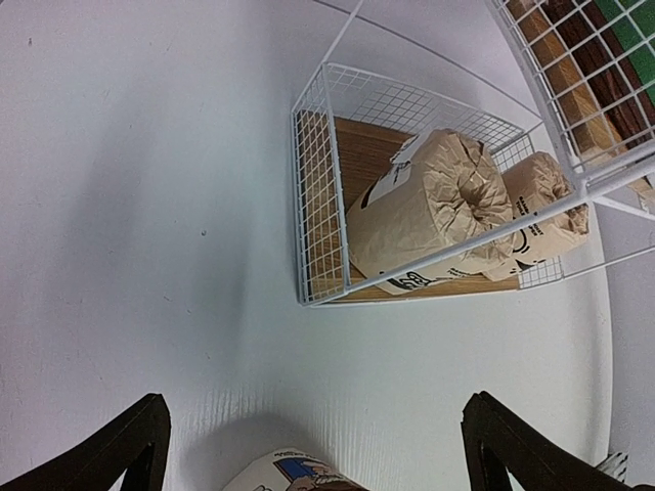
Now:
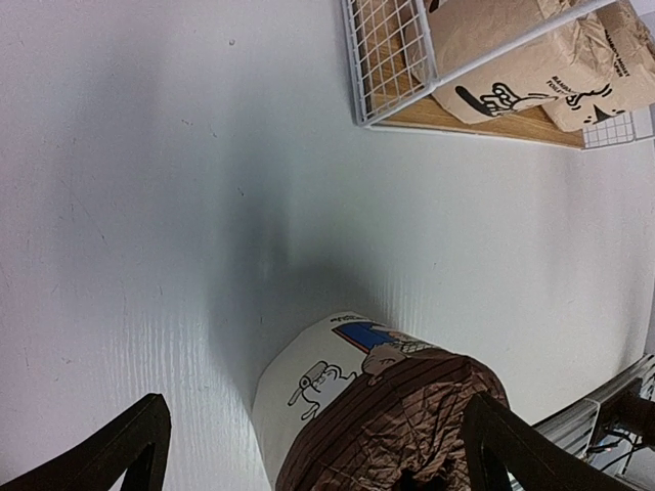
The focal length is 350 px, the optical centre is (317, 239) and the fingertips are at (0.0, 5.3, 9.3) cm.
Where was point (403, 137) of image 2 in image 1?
[340, 310]
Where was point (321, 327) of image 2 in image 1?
[266, 460]
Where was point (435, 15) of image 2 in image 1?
[364, 213]
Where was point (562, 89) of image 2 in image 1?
[461, 274]
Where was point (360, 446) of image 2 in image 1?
out of view
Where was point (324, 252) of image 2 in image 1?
[272, 403]
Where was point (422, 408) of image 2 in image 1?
out of view
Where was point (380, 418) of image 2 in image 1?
out of view
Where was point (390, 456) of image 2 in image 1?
out of view
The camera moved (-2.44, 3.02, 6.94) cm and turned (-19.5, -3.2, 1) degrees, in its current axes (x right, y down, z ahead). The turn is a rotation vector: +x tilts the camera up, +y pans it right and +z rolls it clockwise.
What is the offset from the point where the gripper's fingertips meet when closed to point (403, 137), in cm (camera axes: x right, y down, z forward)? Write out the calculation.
Match in image 1: (340, 310)
Lens distortion: too large to triangulate
Depth by eye ≈ 23.8 cm
Right of the camera ≈ 6.2 cm
Down from the camera ≈ -7.3 cm
From the fingertips = (right, down, depth) - fingertips = (6.2, -7.3, 23.8) - (0.0, 5.3, 9.3) = (6.2, -12.6, 14.5) cm
Between the fingers? no
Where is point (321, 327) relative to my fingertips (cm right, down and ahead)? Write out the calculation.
Match in image 1: (266, 460)
Lens distortion: too large to triangulate
Depth by eye ≈ 20.3 cm
Right of the camera = (x - centre x) × depth / focal length = (321 - 317) × 20.3 / 350 = 0.2 cm
Down from the camera = (y - centre y) × depth / focal length = (327 - 239) × 20.3 / 350 = 5.1 cm
From the fingertips = (right, down, depth) - fingertips = (0.2, 5.1, 20.3) - (0.0, 5.3, 9.3) = (0.2, -0.2, 11.0) cm
Between the fingers? no
